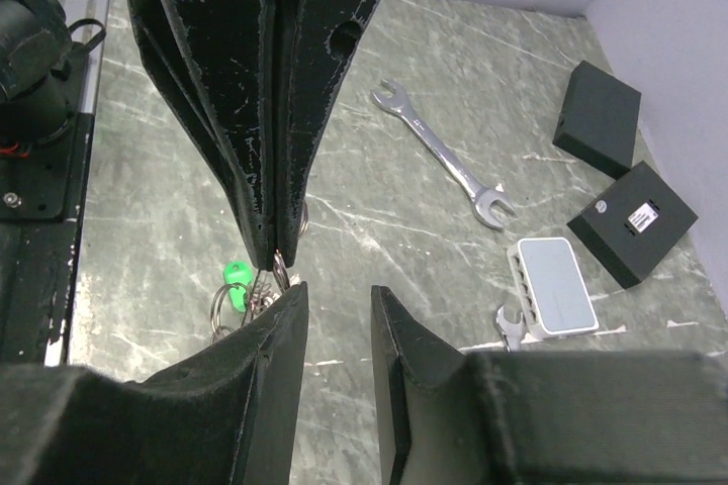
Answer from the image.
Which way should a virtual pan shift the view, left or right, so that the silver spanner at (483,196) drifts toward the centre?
right
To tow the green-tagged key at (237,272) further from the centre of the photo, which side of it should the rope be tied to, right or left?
left
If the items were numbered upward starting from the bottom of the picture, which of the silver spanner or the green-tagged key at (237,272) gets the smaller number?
the green-tagged key
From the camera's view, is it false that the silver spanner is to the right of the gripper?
no
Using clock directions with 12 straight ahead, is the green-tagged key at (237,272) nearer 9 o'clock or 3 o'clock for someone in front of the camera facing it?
3 o'clock
